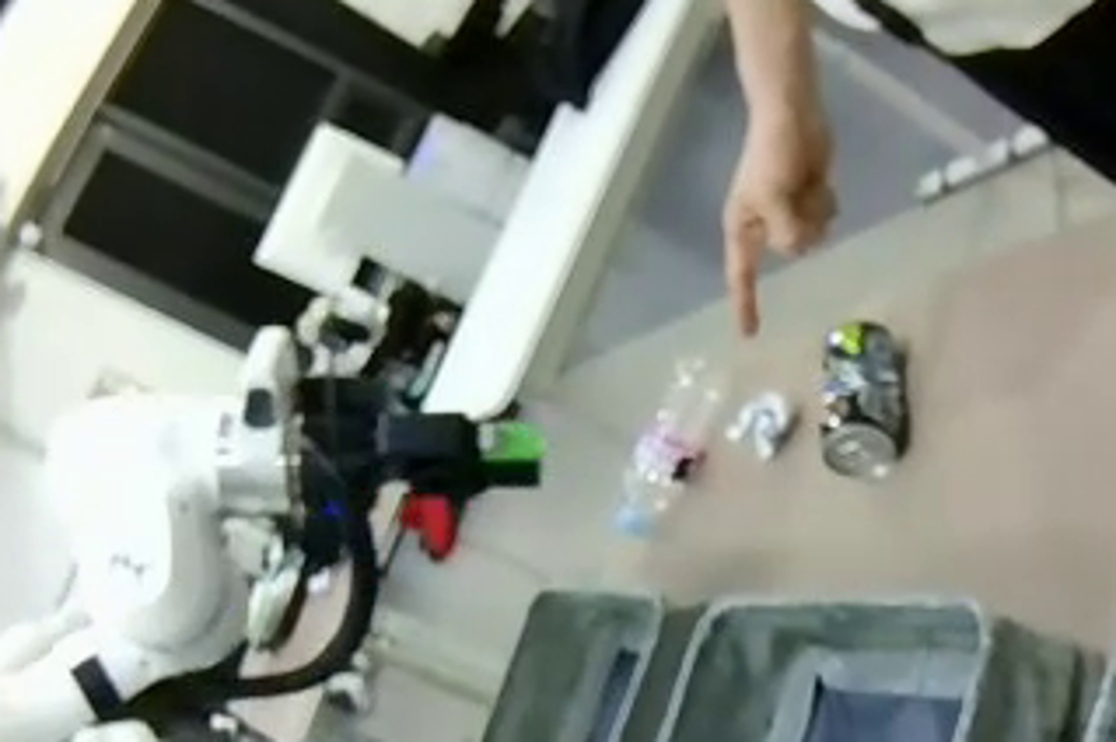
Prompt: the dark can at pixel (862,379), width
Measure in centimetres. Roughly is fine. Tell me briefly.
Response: Around 6 centimetres across.

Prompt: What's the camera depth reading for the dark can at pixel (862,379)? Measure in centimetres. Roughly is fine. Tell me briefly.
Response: 88 centimetres or so.

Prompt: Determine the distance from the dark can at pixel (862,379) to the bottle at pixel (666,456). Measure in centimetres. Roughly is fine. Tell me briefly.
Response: Straight line: 30 centimetres.

